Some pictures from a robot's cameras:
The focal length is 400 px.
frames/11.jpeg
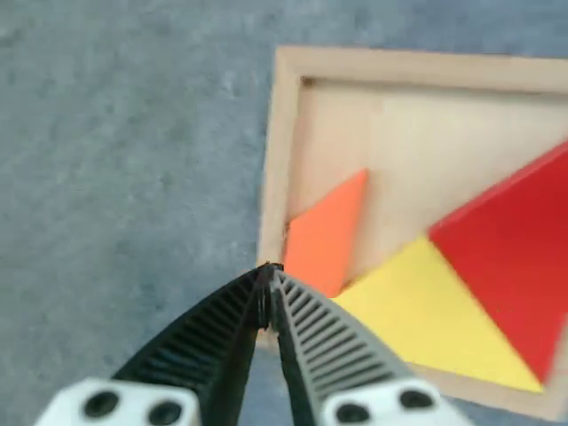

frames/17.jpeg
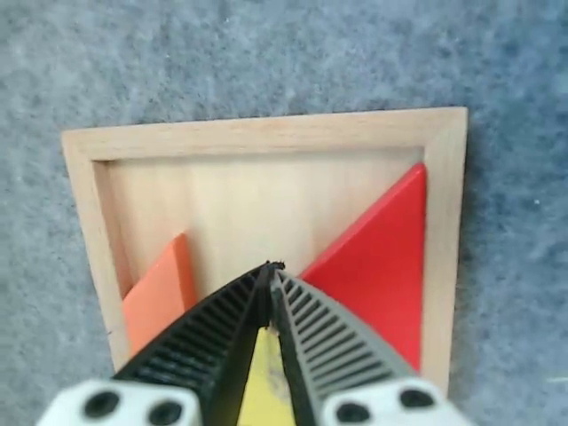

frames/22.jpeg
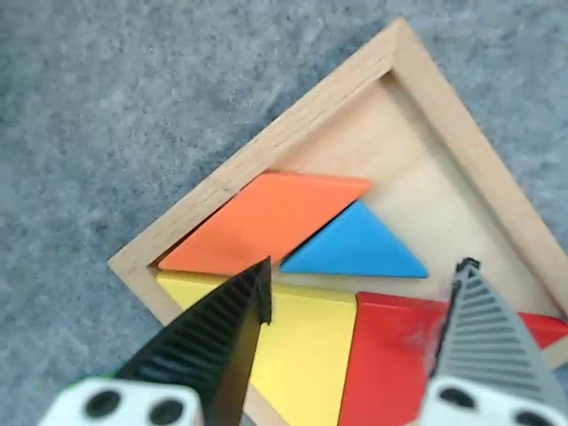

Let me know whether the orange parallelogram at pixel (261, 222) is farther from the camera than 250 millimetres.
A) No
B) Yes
A
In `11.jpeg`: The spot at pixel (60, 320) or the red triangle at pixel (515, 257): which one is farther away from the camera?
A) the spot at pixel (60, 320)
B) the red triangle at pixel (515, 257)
A
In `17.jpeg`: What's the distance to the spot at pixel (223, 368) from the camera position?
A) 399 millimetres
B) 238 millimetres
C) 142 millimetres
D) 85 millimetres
D
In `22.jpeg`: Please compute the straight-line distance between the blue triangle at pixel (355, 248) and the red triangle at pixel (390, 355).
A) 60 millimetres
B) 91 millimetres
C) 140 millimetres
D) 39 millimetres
D
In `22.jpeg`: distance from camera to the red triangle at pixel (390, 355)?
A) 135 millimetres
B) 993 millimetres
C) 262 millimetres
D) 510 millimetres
A
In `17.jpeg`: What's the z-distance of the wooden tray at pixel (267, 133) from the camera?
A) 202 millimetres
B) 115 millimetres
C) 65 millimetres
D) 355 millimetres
B
